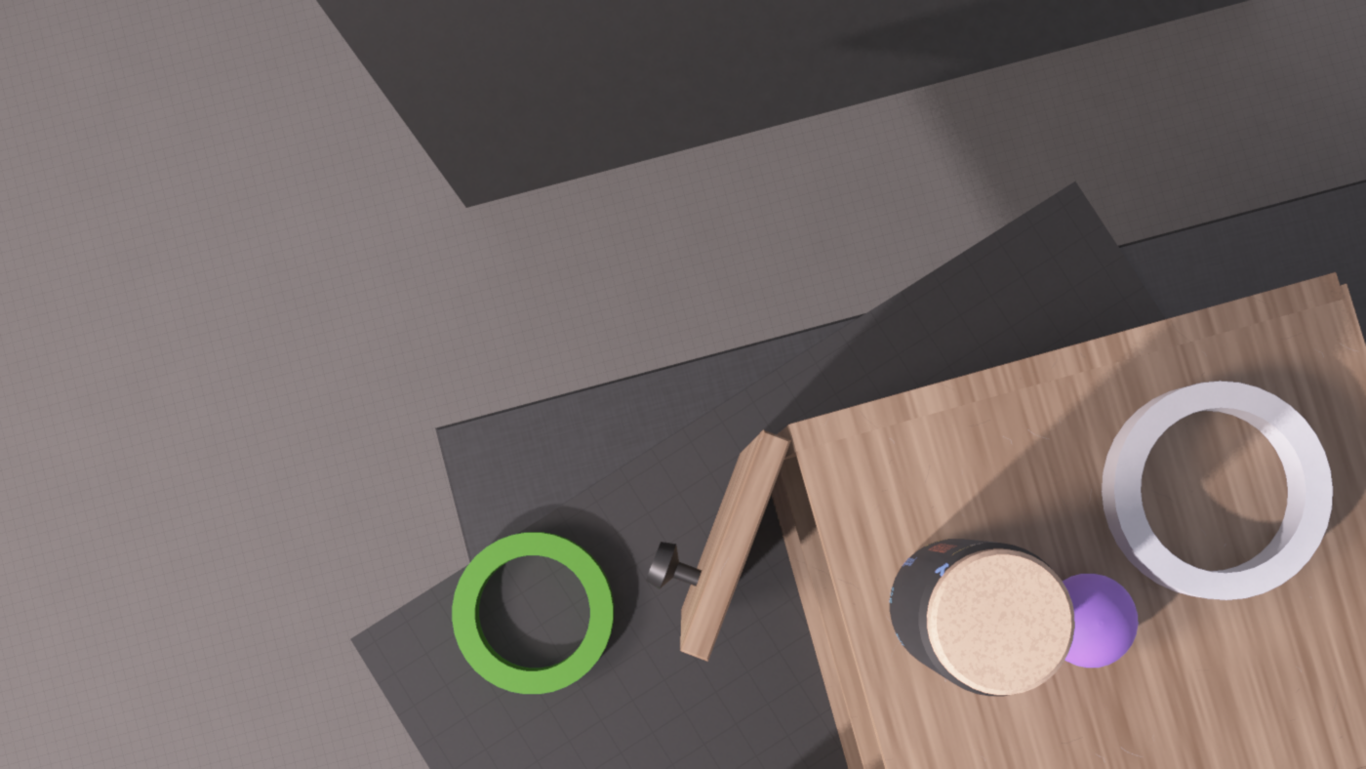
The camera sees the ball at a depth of 0.786 m.
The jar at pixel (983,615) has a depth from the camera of 0.701 m.
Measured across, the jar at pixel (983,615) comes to 0.060 m.
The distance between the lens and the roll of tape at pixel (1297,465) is 0.816 m.
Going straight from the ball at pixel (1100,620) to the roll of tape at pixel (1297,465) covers 0.123 m.
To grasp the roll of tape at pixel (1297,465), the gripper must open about 0.104 m.
